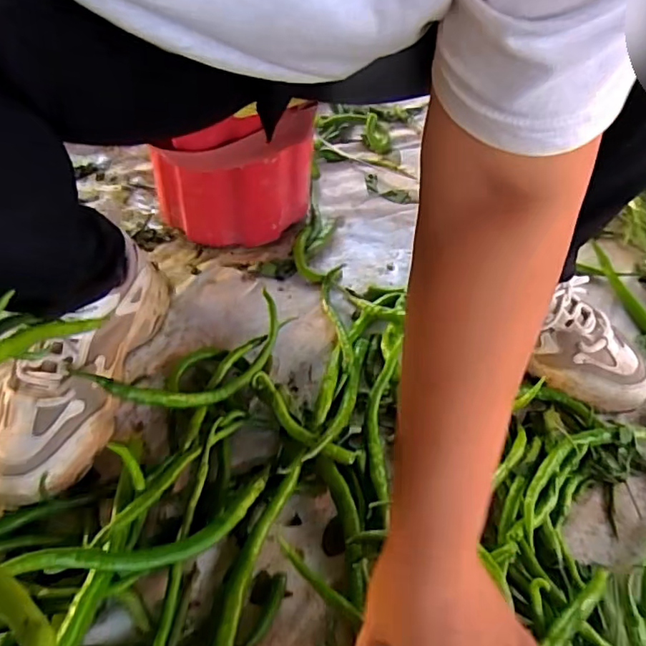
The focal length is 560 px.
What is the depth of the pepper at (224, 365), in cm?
50.6
